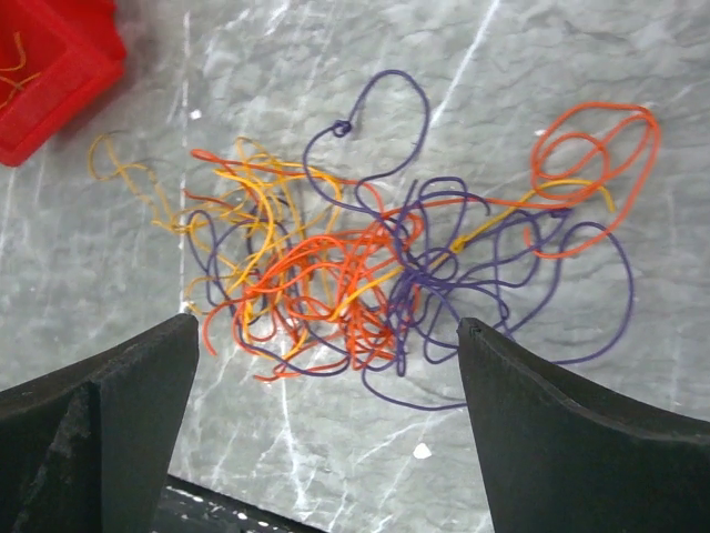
(1) Determine whether the surface at (472, 146) is positioned at a distance of less than 18 inches from the camera.
Solution: Yes
(2) Work out how far the surface at (9, 488) is from the camera's viewpoint. I need it in inches.
Solution: ~2.6 inches
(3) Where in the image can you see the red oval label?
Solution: I can't answer that: there isn't a red oval label in the photo.
